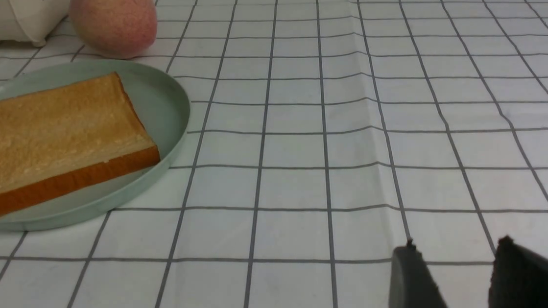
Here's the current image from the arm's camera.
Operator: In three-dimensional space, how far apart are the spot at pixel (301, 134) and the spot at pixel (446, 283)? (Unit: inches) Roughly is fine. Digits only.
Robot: 6
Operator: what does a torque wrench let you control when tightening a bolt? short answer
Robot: How much torque is applied
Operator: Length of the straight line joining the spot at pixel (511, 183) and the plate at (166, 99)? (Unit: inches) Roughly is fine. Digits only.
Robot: 10
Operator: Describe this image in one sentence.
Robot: A wrist-camera view of a white tablecloth with a dark grid pattern, with a slice of toasted bread on a pale green plate at the left, a round pinkish fruit behind it, and dark gripper tips at the lower right.
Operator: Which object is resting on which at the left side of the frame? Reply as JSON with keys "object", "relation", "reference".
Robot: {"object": "slice of bread", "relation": "on", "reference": "plate"}
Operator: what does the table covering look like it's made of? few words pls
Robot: Fabric, slightly wrinkled
